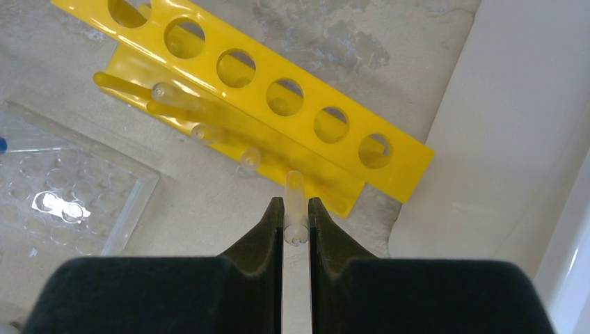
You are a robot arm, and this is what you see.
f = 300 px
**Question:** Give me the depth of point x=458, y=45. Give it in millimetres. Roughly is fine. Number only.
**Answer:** 276

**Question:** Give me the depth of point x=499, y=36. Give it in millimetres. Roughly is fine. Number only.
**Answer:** 280

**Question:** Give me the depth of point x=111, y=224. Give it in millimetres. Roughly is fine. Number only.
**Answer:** 256

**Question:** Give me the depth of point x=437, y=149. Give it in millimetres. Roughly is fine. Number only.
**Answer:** 283

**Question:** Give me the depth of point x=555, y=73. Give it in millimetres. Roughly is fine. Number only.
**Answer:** 290

